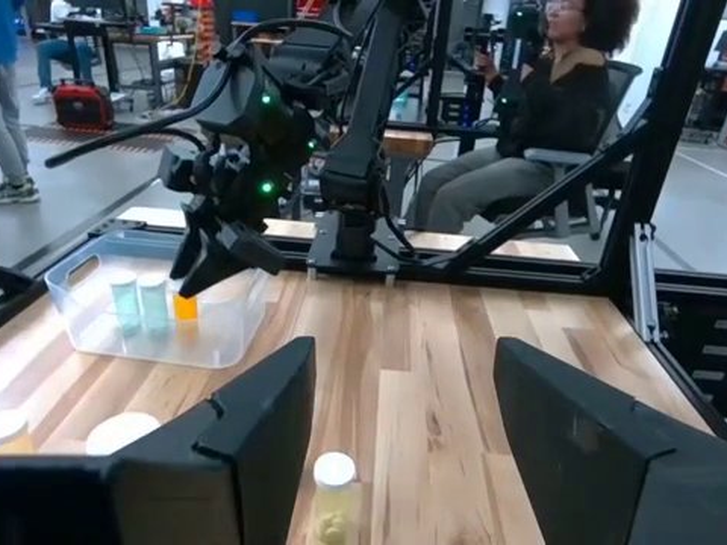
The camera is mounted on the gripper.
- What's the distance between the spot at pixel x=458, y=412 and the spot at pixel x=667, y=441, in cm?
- Around 42.6 centimetres.
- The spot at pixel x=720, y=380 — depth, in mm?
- Around 732 millimetres.
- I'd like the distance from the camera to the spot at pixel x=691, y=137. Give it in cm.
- Around 526.4 centimetres.
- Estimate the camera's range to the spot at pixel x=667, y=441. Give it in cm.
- Around 6.3 centimetres.
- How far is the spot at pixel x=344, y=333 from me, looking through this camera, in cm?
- Around 57.6 centimetres.
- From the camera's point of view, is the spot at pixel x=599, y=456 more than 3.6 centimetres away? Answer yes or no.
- Yes.
